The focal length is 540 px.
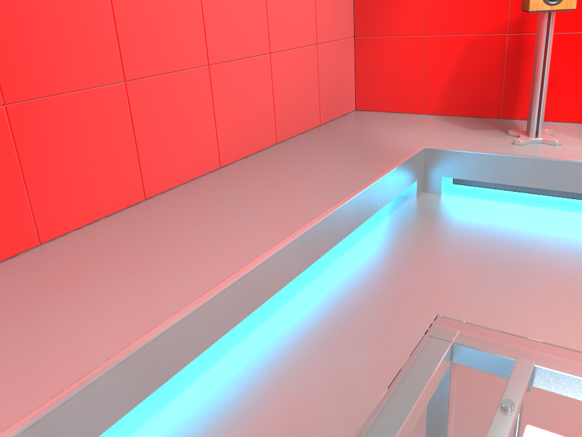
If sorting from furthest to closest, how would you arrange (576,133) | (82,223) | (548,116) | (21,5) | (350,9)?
(350,9)
(548,116)
(576,133)
(82,223)
(21,5)

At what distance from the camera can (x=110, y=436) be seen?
1387 millimetres

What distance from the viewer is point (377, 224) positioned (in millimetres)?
2549

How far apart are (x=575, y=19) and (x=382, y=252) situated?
5.96ft

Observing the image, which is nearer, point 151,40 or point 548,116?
point 151,40

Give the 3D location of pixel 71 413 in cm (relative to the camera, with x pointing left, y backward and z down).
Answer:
(48, -118, 42)

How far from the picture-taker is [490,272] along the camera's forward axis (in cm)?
205

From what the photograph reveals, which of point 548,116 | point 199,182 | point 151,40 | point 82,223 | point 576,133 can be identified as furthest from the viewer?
point 548,116

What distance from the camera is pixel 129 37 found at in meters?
2.11

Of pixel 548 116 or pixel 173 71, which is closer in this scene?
pixel 173 71

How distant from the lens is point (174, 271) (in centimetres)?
168

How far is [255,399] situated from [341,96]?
8.39 ft

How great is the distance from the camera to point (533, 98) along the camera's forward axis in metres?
2.71

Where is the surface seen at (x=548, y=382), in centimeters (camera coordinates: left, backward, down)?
(-22, -47, 14)

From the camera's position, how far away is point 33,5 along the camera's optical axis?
5.81 feet

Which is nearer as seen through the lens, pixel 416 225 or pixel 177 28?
pixel 177 28

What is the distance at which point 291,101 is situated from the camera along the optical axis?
3139mm

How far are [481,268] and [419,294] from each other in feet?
1.05

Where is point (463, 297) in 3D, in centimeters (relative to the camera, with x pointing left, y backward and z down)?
(-61, -190, 28)

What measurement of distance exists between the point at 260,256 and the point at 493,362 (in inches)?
49.9

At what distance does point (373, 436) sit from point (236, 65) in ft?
8.07

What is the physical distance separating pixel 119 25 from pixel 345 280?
1.31 meters

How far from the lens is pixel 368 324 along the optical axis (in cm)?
178
